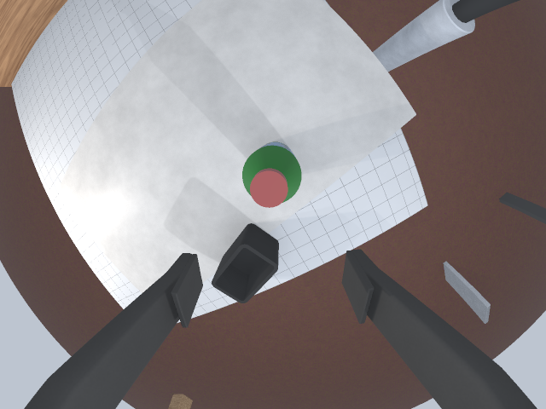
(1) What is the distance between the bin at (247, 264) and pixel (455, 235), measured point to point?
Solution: approx. 1715 millimetres
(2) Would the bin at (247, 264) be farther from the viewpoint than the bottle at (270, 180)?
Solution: yes
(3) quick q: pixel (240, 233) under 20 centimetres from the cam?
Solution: no
